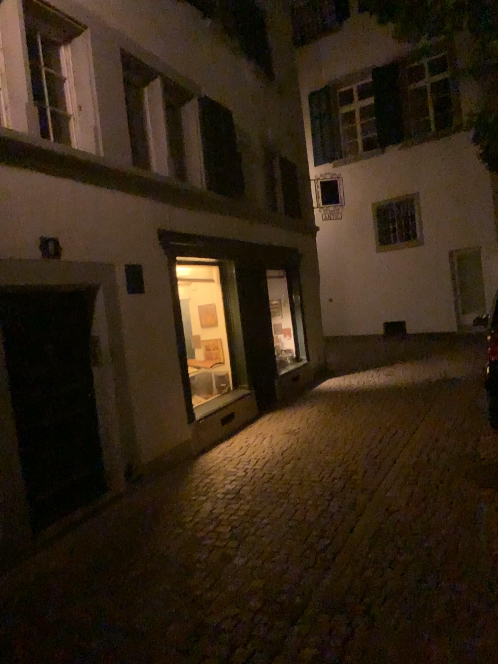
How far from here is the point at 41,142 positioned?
425 centimetres

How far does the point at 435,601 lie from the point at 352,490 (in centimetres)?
170

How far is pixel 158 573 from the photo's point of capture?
3.42m

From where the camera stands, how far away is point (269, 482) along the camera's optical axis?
4832 millimetres

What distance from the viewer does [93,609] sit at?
10.0 ft

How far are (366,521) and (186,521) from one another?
1.33 meters

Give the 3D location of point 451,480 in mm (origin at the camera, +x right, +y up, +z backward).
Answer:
(1641, -1251, -4445)

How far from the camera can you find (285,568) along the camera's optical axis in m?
3.36

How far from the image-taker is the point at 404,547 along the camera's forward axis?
3436mm

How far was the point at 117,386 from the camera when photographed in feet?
16.4

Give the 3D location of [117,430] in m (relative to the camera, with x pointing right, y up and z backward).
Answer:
(-1.19, -0.96, -4.99)

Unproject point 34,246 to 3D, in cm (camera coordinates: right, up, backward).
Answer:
(-160, 59, -412)

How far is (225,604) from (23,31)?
4.45 metres

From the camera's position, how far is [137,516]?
4.36m

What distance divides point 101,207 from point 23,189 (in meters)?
0.92

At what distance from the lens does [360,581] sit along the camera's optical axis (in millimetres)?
3111
